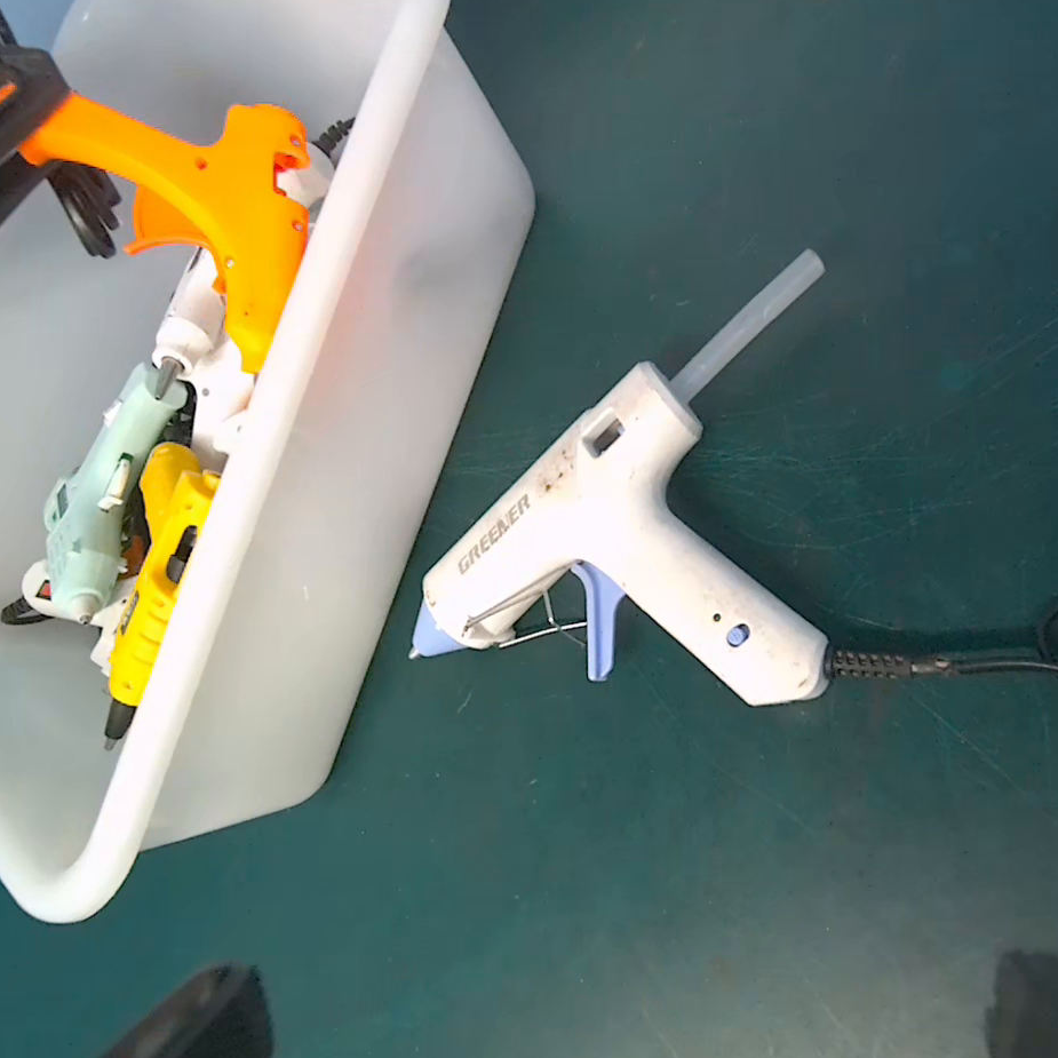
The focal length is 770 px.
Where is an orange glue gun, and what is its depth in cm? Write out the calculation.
Position in the image: (214, 200)
Endpoints: (148, 249), (282, 108)
Size in the image = √((282 − 148)² + (249 − 108)²) = 195 px
Real size ≈ 9.2 cm
Distance from the camera = focal length × real size ÷ size in the image = 770 × 9.2 ÷ 195 = 36.3 cm
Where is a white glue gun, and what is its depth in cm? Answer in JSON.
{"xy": [620, 526], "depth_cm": 31.3}
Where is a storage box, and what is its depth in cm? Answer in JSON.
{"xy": [452, 229], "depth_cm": 35.7}
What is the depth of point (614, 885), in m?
0.320
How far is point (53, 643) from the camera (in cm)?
45.6
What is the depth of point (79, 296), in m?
0.467
